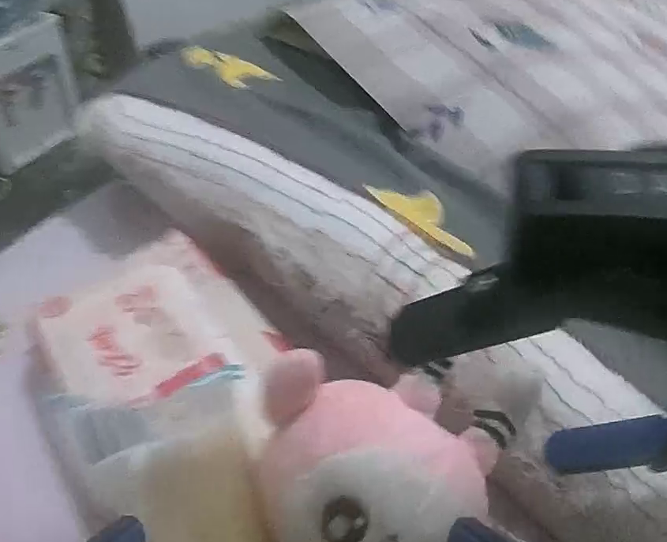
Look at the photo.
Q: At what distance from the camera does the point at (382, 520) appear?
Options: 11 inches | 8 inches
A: 8 inches
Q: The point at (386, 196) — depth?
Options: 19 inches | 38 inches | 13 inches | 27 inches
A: 13 inches
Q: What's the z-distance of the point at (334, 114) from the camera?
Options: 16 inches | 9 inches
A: 16 inches
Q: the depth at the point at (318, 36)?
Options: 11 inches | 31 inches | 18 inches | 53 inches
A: 18 inches
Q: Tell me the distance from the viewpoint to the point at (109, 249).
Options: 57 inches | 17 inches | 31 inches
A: 17 inches
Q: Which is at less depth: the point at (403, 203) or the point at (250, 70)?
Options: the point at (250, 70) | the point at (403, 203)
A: the point at (403, 203)
